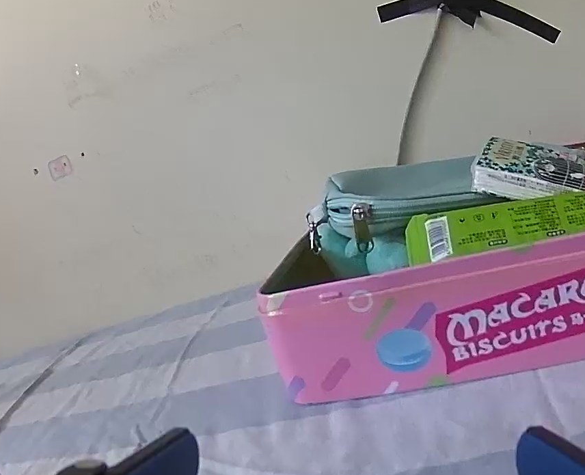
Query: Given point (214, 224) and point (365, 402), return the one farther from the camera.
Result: point (214, 224)
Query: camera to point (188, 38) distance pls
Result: 53.7 cm
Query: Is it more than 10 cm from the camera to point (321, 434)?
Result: yep
